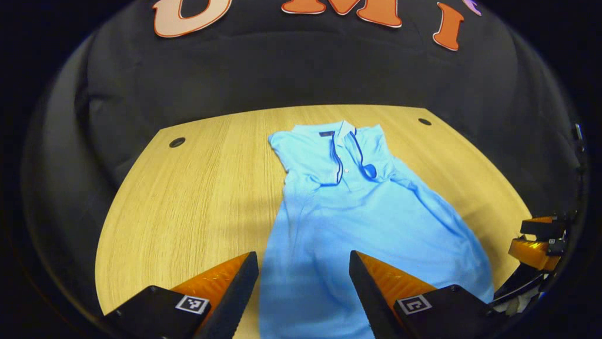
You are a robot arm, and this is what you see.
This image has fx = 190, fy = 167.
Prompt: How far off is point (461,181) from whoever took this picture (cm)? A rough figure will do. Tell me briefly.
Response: The camera sees point (461,181) at a depth of 34 centimetres.

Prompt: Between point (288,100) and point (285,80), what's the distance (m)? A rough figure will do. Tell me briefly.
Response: The distance from point (288,100) to point (285,80) is 0.08 metres.

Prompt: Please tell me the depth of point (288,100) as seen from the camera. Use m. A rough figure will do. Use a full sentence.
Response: From the viewpoint of this photo, point (288,100) is 0.59 metres away.

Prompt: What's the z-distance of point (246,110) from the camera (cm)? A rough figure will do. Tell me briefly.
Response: In camera coordinates, point (246,110) has a depth of 59 centimetres.

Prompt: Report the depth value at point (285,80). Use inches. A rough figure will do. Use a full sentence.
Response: From where the picture was taken, point (285,80) is about 21 inches away.

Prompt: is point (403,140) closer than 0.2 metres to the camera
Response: No.

